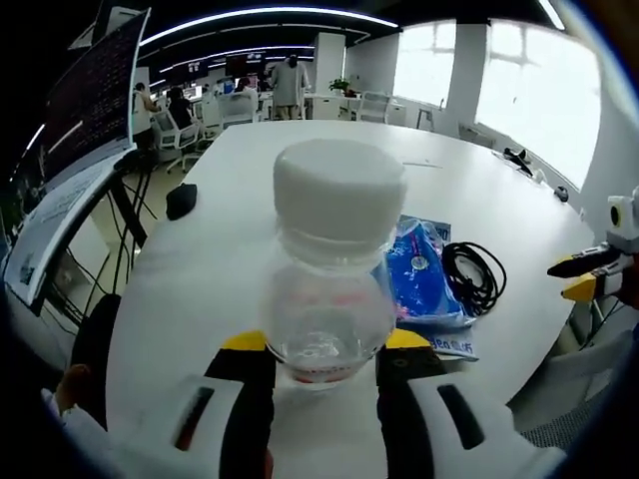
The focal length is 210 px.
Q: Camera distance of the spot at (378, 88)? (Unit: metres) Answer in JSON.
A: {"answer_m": 4.07}
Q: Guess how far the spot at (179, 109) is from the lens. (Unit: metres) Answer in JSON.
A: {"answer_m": 1.74}
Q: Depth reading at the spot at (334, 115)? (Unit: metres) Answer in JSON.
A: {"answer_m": 2.87}
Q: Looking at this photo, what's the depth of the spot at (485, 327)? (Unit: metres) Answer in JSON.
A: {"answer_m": 0.18}
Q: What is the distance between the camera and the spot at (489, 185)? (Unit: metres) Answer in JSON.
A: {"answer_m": 0.54}
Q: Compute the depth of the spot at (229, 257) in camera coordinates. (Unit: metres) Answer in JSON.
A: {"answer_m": 0.25}
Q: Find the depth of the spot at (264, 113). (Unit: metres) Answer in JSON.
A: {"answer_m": 2.45}
